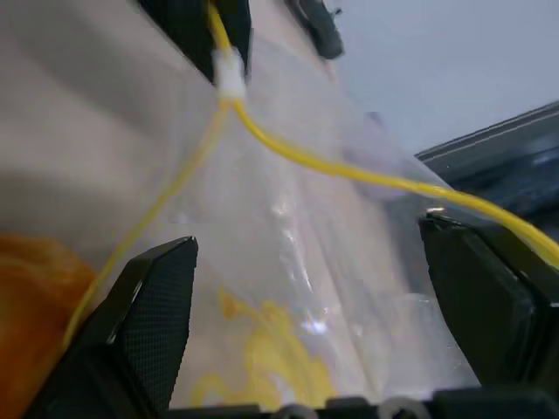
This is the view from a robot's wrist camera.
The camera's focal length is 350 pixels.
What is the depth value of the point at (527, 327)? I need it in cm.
6.0
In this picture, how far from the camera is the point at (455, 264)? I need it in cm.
7.9
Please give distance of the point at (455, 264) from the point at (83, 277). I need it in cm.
9.5
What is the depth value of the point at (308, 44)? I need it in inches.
19.9
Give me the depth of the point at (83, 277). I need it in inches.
3.6
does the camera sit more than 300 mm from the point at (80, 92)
no
